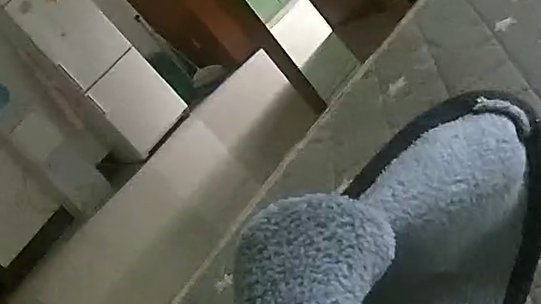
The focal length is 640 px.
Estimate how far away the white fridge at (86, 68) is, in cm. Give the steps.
Actual size: about 65.6 cm
Opposite edges: (53, 99), (123, 35)
Apparent size = sqrt((123 - 53)^2 + (99 - 35)^2) = 95 px
Distance from the camera = focal length * actual size / apparent size = 640 * 65.6 / 95 = 441.9 cm
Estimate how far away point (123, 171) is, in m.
4.398
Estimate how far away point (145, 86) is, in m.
4.245
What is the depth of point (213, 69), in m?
4.612
